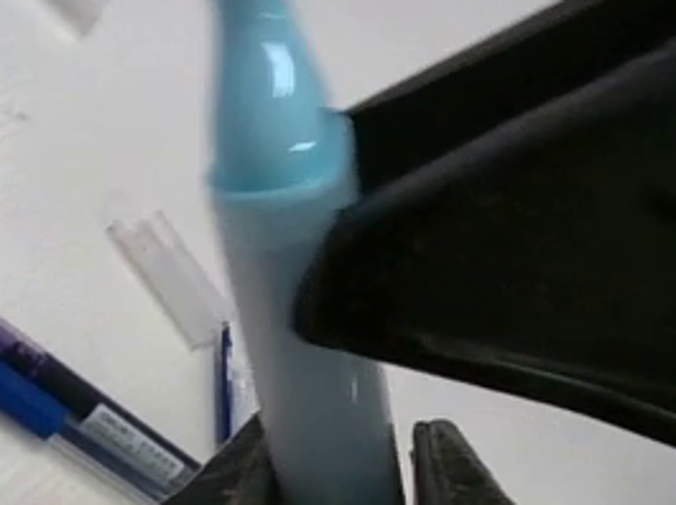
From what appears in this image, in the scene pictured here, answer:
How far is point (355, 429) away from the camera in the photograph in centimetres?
11.1

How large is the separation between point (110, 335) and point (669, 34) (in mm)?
202

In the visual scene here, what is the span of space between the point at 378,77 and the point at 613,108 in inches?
12.27

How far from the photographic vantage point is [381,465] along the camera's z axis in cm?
11.5

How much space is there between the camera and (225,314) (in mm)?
310

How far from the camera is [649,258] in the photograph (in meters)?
0.094

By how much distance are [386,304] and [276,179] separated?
0.63 inches

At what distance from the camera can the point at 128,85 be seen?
1.037ft

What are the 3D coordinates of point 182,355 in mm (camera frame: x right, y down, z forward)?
(-45, 31, 296)

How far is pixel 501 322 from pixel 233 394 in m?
0.210

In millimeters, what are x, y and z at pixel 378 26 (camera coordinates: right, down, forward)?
(17, -90, 407)

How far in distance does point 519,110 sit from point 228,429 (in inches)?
7.76

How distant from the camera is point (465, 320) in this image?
0.320 ft

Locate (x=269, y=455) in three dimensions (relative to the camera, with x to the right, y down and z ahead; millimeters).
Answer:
(-8, 25, 121)

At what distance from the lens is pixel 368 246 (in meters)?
0.095

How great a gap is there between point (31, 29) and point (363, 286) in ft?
0.764

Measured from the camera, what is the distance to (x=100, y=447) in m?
0.264

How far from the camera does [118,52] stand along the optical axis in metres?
0.318
